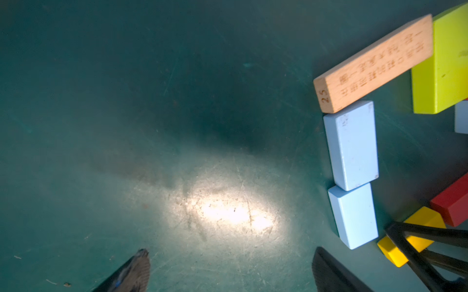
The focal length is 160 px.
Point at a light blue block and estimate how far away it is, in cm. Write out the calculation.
Position in the image: (350, 126)
Endpoints: (347, 106), (361, 185)
Size in the image = sqrt((361 - 347)**2 + (185 - 106)**2) = 80 px
True size ~ 6.2 cm
Depth = focal length * true size / size in the image = 160 * 6.2 / 80 = 12.4 cm
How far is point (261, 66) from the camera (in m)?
0.110
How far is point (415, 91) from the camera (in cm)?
12.7
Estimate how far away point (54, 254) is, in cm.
13.3
